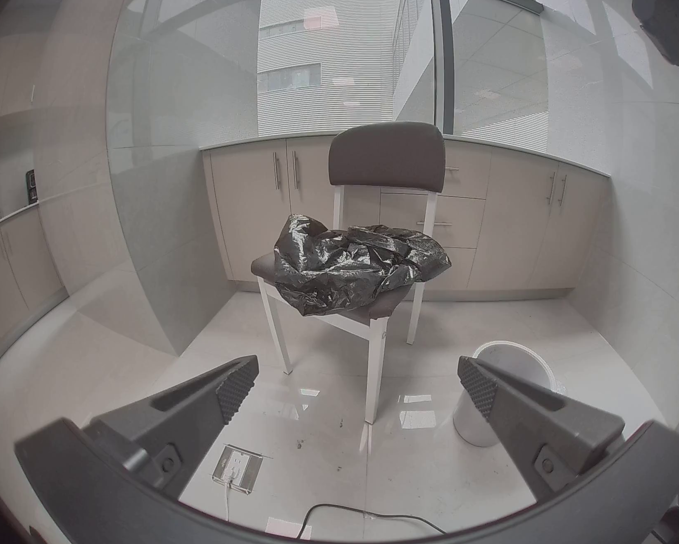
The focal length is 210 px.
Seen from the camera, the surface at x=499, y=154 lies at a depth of 0.642 m.
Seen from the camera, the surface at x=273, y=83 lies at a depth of 1.033 m.
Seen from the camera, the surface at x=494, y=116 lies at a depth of 0.910 m.
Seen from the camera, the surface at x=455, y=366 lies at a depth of 0.713 m.
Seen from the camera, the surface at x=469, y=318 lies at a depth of 0.938 m.
